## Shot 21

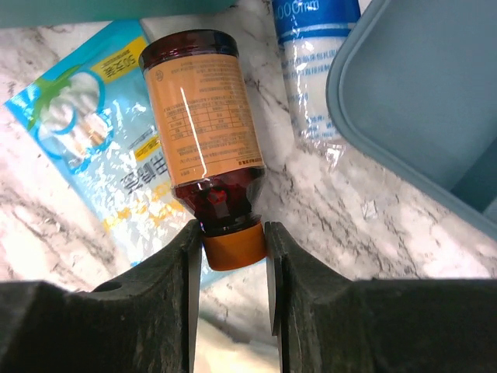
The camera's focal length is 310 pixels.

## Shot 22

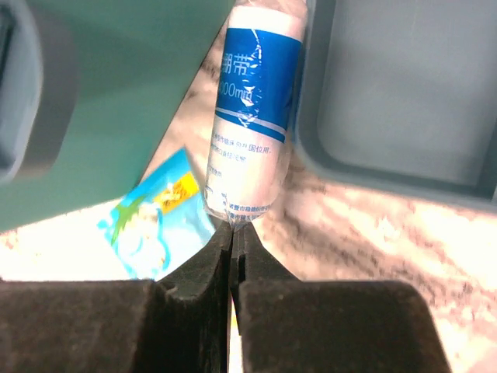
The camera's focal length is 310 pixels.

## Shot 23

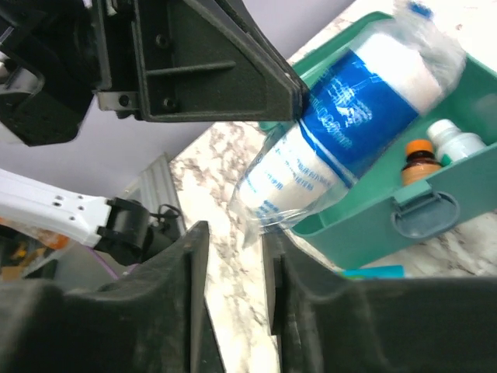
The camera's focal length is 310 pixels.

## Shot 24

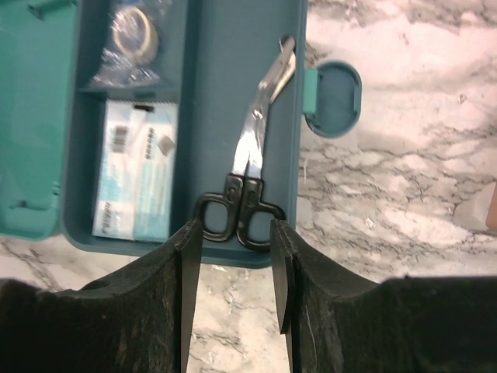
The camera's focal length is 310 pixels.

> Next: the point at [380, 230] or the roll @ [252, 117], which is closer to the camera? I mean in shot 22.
The roll @ [252, 117]
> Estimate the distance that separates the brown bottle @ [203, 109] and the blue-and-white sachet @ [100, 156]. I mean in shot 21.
7.9 cm
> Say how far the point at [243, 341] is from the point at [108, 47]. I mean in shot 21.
20.2 cm
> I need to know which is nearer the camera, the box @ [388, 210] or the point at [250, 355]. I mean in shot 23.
The box @ [388, 210]
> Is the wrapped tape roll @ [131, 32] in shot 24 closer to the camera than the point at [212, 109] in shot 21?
No
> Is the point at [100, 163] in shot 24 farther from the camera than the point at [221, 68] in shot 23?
Yes
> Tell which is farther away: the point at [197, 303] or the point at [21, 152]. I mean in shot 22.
The point at [21, 152]
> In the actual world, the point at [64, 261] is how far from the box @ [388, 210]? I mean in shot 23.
79.4 cm
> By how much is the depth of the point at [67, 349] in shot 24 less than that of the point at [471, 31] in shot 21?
7.7 cm
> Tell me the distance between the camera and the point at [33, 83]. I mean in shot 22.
7.0 cm
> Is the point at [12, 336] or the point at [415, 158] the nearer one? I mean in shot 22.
The point at [12, 336]
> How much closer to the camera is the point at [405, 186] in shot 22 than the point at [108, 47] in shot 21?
4.6 cm
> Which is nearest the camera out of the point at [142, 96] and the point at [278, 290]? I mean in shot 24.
The point at [278, 290]
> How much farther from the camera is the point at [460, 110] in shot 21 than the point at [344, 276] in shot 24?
4.8 cm
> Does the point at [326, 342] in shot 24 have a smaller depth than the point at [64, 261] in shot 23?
Yes
